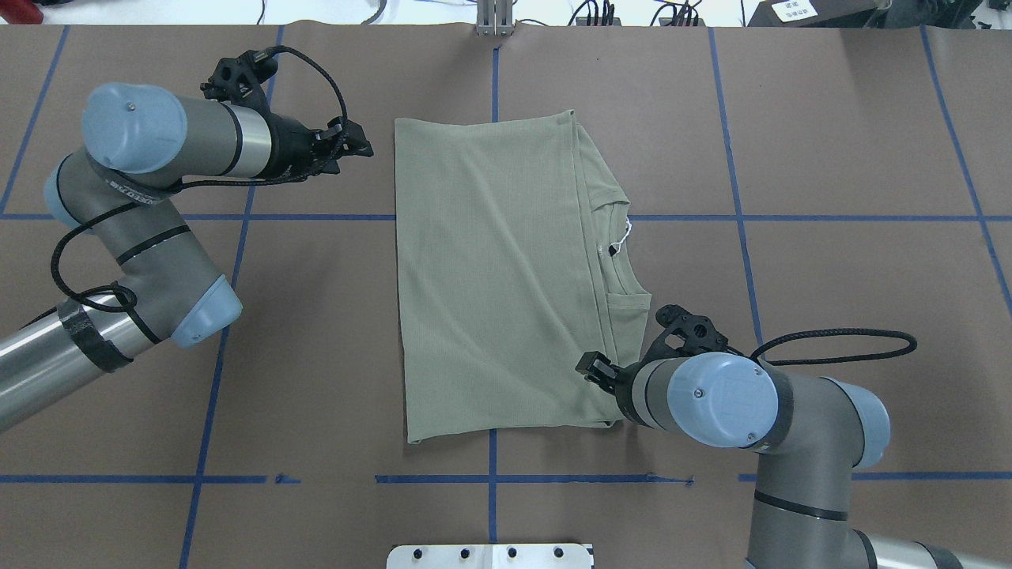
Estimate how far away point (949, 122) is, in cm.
97.7
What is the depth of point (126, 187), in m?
0.52
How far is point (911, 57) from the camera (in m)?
1.02
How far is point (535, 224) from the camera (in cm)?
89.2
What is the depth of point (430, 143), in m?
0.93
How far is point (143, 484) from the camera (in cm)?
74.7
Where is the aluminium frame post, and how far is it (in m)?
(493, 17), 0.991 m
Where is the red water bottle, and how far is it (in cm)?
(14, 12), 112.1 cm
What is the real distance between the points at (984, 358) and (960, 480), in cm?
19.2
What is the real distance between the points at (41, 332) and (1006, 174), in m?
1.36
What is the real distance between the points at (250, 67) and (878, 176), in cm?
96.6
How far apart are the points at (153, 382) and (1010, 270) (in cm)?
131.4
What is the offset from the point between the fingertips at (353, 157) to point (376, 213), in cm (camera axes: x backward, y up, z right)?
-12.6, -6.2, 0.3
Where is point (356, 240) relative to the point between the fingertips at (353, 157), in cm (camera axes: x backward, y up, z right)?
-11.3, -10.7, -2.7
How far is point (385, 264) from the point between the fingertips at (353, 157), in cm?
17.4
